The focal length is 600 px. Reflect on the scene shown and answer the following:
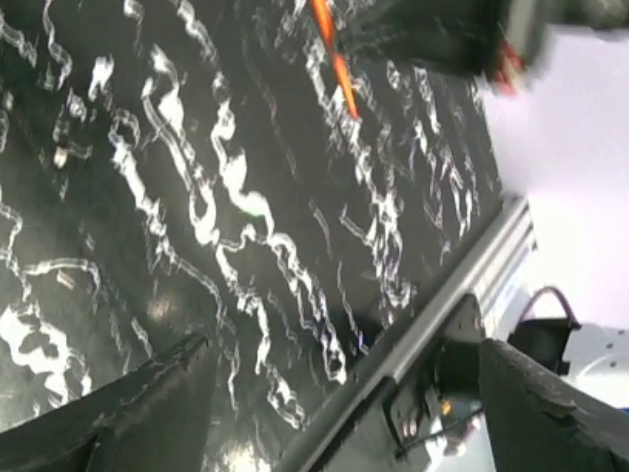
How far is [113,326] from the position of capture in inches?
13.75

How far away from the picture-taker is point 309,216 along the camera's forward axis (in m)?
0.478

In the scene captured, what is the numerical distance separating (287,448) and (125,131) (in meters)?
0.254

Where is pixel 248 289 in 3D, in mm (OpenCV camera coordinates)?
(-46, 38, 427)

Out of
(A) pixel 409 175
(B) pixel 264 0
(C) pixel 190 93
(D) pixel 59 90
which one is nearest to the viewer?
(D) pixel 59 90

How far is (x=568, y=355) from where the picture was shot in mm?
485

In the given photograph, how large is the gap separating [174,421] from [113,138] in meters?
0.272

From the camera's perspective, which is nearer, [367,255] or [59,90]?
[59,90]

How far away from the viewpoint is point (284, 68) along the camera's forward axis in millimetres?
463

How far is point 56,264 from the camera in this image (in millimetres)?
327

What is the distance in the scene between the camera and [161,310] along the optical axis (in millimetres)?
373

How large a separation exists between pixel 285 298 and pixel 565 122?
45.8 centimetres

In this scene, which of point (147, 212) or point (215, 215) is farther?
point (215, 215)

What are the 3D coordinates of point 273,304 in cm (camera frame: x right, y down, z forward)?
(-3.0, 5.1, 44.5)

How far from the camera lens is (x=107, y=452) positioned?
0.277 ft

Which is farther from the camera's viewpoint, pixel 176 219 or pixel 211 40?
pixel 211 40

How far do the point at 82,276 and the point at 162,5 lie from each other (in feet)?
0.571

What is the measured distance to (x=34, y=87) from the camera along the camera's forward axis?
0.323m

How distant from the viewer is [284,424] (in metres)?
0.448

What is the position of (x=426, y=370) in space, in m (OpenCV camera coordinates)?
(0.111, 0.134, 0.586)

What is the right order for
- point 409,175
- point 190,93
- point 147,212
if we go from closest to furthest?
point 147,212 → point 190,93 → point 409,175

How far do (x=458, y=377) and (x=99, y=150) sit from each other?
0.395m

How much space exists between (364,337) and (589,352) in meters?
0.190
